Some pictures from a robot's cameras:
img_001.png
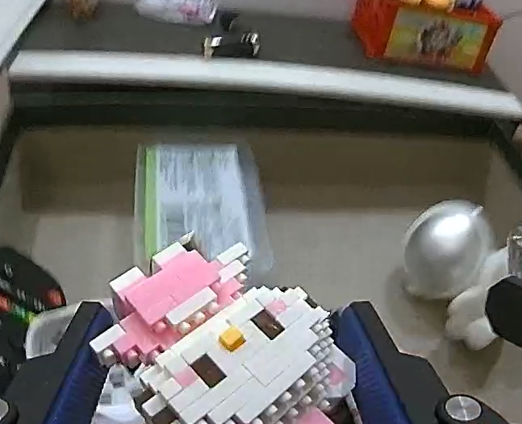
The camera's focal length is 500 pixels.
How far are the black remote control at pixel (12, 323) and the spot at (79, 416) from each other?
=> Roughly 3.9 in
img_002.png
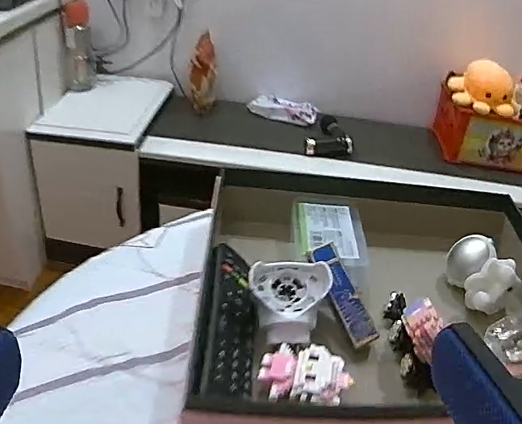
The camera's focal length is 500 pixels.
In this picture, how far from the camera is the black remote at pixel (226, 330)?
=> Roughly 12.3 in
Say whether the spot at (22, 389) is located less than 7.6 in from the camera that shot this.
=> No
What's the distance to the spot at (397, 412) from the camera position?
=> Roughly 9.7 in
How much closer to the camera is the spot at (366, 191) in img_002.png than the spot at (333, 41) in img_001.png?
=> 27.8 in
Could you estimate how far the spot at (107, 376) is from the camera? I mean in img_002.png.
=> Roughly 11.9 in
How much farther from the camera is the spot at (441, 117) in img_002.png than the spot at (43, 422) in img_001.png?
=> 50.9 in
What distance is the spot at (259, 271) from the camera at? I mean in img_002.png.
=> Roughly 13.2 in
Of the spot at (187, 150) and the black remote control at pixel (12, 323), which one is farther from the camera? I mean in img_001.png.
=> The spot at (187, 150)
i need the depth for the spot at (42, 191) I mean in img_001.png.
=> Roughly 9.6 in
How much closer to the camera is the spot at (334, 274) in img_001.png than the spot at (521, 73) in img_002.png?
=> 43.3 in
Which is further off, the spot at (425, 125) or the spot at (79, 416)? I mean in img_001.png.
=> The spot at (425, 125)
